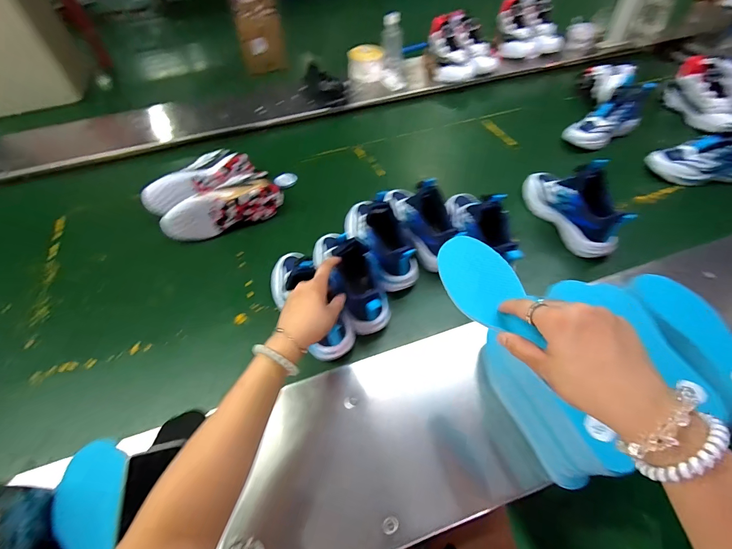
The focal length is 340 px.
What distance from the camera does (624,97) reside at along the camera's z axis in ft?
2.73

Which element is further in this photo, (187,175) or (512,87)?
(512,87)

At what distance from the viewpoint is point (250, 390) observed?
1.242 feet

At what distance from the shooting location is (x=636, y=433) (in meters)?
0.23

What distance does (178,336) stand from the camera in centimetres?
61.4

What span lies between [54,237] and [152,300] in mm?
336

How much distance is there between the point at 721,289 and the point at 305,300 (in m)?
0.72

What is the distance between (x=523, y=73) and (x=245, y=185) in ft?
3.31

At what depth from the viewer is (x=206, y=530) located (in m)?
0.32

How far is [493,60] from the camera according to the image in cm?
106.5

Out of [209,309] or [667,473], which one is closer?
[667,473]

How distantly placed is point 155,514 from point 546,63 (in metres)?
1.48

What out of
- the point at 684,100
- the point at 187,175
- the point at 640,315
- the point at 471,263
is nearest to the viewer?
the point at 471,263

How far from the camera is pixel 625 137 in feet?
3.07

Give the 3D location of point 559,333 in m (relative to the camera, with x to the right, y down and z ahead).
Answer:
(0.153, 0.046, 0.272)

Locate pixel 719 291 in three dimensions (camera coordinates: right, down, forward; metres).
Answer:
(0.617, 0.029, 0.601)

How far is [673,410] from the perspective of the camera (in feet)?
0.74

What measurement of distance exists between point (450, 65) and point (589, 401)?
108.5 centimetres

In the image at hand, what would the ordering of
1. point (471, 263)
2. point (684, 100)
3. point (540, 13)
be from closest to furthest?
point (471, 263), point (684, 100), point (540, 13)

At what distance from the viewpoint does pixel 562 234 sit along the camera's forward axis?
2.281 ft

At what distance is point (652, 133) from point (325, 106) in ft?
2.98

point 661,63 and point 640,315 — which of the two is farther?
point 661,63

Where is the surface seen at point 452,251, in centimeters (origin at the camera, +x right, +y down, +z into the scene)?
(9.8, -2.6, 39.0)
